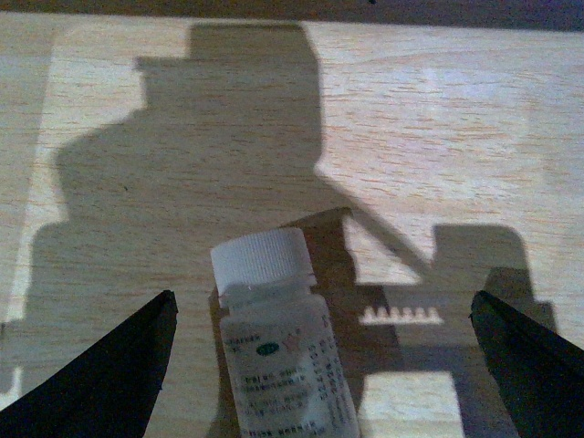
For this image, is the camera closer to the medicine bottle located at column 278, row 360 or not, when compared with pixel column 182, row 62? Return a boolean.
True

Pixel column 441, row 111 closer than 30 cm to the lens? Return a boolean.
True

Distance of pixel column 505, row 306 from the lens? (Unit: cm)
~9.3 cm

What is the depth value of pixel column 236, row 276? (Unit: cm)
~9.4 cm

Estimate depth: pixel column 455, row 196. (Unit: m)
~0.120 m

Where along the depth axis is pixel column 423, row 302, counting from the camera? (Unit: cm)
~11.4 cm

